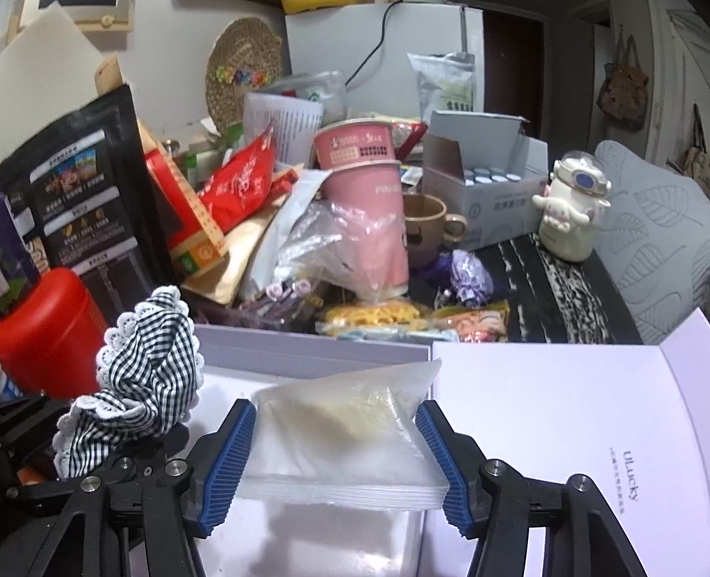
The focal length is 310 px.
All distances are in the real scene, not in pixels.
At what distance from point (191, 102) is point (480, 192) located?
1.875 ft

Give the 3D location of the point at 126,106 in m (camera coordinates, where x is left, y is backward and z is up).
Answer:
(0.183, -0.176, 0.158)

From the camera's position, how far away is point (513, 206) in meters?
0.42

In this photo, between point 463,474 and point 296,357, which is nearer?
point 463,474

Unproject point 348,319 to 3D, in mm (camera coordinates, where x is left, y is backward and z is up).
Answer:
(5, -256, -25)

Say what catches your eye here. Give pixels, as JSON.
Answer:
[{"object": "clear plastic pouch", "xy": [343, 432]}]

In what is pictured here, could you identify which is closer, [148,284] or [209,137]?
[148,284]

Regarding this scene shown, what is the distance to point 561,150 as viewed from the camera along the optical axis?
2.46m

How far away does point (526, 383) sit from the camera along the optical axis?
179mm

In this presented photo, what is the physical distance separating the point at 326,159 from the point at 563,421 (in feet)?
0.96

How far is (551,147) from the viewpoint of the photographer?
2653 mm

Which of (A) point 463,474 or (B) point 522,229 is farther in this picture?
(B) point 522,229

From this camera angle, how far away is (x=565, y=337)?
0.29 metres

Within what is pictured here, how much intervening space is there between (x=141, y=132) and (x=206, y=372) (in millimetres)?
232

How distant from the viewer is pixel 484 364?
0.648 ft

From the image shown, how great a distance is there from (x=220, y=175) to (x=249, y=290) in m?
0.21

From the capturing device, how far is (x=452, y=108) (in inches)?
16.37

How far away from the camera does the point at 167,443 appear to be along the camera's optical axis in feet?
0.42
